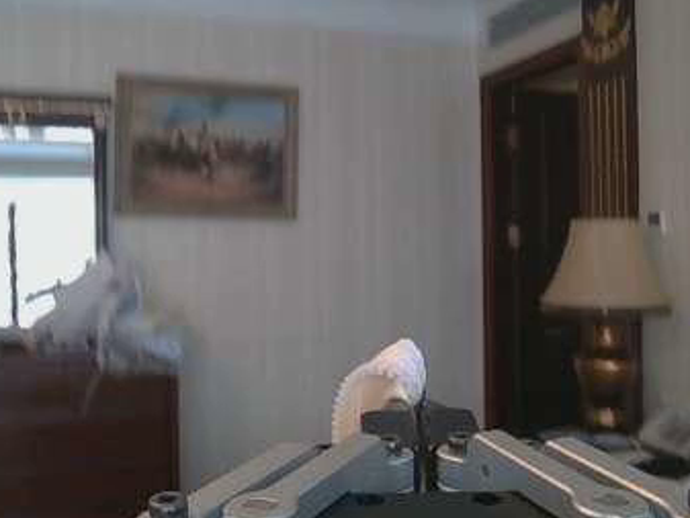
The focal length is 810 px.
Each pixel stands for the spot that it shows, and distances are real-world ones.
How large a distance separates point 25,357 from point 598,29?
95.99 inches

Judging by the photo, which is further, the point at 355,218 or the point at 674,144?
the point at 355,218

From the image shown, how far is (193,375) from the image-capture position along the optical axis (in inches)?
140.02

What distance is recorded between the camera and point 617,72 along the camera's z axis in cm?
296.5

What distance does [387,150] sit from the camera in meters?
3.852

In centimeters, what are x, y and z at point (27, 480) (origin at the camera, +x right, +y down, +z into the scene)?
(-111.5, 77.8, 289.2)

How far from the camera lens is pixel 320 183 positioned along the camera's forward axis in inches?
147.47

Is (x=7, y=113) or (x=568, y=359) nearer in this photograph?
(x=7, y=113)

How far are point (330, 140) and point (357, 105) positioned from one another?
216mm

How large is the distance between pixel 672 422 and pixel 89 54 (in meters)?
2.672

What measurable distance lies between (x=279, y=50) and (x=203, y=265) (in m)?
1.036

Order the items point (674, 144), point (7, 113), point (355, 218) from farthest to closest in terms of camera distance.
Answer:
point (355, 218) > point (7, 113) > point (674, 144)

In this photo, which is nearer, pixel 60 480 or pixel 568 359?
pixel 60 480

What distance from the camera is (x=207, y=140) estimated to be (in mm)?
3566

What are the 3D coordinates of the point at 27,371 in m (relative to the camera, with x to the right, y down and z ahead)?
(-1.115, 0.396, 2.888)

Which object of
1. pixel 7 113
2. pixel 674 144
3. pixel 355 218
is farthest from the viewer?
pixel 355 218

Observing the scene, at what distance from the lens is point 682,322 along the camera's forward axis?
8.918 feet

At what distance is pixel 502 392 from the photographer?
152.94 inches

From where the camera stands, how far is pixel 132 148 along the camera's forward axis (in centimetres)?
346.0

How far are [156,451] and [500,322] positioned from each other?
1.747 meters

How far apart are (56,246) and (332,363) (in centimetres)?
131.8

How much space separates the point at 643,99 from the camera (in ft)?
9.452

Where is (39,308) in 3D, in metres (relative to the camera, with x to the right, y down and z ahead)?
(-1.159, 0.186, 3.117)
